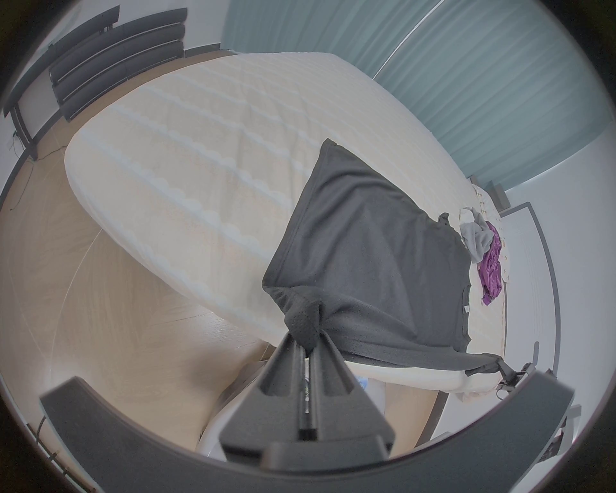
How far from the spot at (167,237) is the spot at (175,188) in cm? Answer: I get 6.3 centimetres.
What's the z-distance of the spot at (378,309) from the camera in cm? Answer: I'd say 21.9 centimetres.
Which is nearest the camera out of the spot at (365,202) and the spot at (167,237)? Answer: That's the spot at (167,237).
